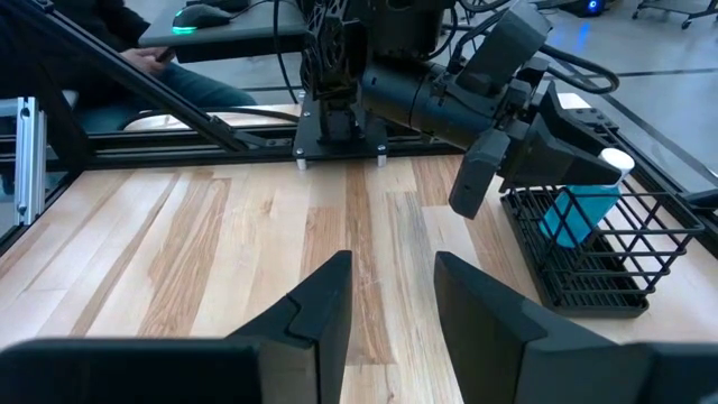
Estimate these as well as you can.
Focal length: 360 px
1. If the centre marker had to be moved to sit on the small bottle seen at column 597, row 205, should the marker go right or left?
right
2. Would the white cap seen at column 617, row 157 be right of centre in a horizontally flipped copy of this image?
no
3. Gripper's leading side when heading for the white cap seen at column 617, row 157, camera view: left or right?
right
